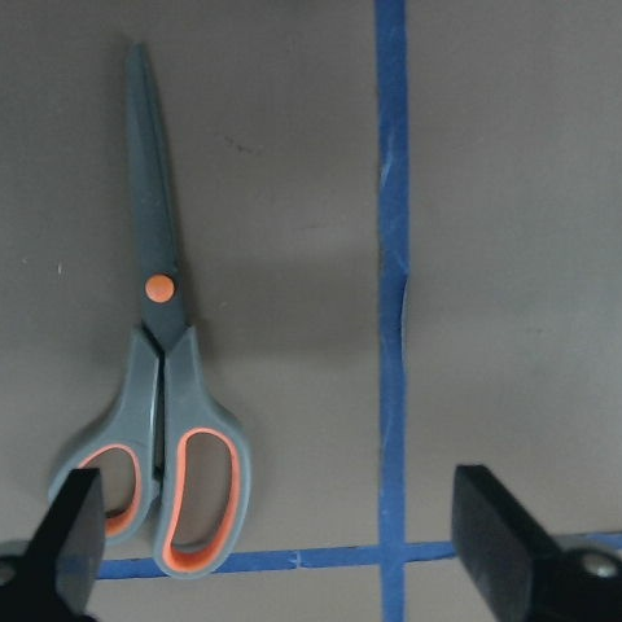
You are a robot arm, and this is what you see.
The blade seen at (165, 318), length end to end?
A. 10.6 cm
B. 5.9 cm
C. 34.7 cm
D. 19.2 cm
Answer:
A. 10.6 cm
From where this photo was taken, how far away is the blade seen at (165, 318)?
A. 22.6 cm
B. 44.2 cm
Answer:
A. 22.6 cm
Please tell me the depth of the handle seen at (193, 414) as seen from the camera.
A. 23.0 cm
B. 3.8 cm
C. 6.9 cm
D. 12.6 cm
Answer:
A. 23.0 cm
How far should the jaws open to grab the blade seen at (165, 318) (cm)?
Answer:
1.3 cm.
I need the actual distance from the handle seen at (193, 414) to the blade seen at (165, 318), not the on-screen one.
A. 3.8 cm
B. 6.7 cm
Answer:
A. 3.8 cm
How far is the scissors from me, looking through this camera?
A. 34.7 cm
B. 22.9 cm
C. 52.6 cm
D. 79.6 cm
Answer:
B. 22.9 cm
